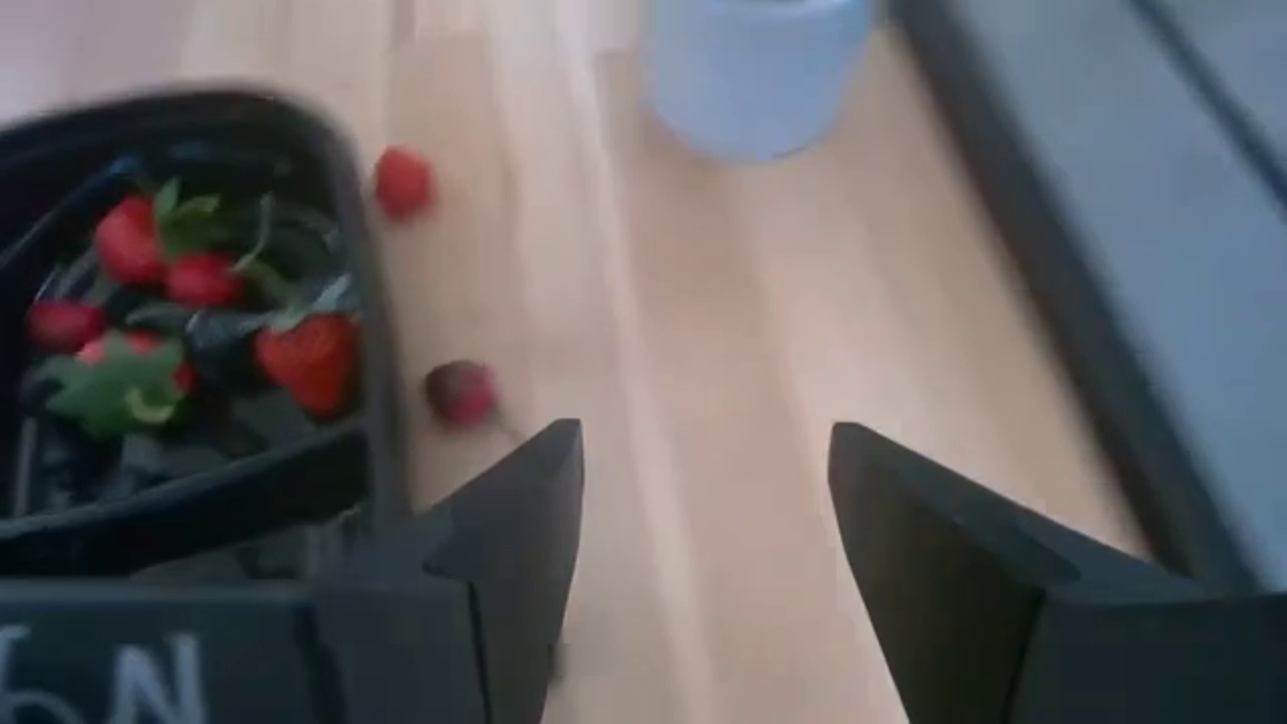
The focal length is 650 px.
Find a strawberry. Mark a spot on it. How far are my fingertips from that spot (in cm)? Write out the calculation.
Where the fingertips would meet: pixel (705, 471), depth ≈ 10.9 cm
Strawberry: pixel (306, 352), depth ≈ 21.4 cm
Ahead = object depth - fingertip depth = 21.4 - 10.9 = 10.5 cm
Right of the fingertips ≈ -12.1 cm
Down from the fingertips ≈ -2.1 cm
Distance = √(ahead² + right² + down²) = √(10.5² + (-12.1)² + (-2.1)²) = 16.2 cm
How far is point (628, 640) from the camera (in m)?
0.206
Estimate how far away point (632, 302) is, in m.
0.258
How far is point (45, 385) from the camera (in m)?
0.218
